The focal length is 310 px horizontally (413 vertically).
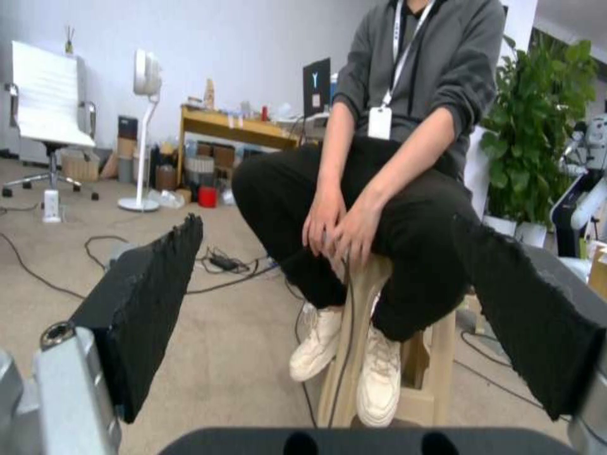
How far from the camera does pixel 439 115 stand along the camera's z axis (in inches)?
28.40

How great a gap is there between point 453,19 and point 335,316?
0.671 meters

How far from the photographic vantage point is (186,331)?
121.3 cm

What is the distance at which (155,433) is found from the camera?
0.797 metres

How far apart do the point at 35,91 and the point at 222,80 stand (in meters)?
2.109

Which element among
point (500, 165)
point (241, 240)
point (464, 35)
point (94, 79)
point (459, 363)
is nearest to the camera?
point (464, 35)

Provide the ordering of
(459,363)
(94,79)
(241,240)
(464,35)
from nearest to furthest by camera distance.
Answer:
1. (464,35)
2. (459,363)
3. (241,240)
4. (94,79)

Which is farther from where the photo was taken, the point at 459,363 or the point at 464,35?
the point at 459,363

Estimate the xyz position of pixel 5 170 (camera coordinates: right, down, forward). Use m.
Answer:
(-2.912, -0.420, 2.993)

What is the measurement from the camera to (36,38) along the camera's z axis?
3.514 meters

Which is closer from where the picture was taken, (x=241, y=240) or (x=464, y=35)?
(x=464, y=35)

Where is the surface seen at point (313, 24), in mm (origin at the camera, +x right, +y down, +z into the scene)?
(146, -2199, 4429)

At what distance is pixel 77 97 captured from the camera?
273.6 centimetres

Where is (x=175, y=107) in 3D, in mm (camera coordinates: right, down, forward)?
(-1706, -1204, 4077)

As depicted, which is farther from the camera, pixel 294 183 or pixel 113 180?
pixel 113 180

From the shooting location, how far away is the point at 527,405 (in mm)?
1170

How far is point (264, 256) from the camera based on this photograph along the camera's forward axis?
84.50 inches

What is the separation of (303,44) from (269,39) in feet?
1.682

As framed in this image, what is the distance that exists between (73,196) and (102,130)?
1.539m

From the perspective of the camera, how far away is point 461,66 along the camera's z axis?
755 mm

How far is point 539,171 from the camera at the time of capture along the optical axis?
115.40 inches

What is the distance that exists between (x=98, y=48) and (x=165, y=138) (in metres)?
1.051

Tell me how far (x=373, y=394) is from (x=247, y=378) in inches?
18.47
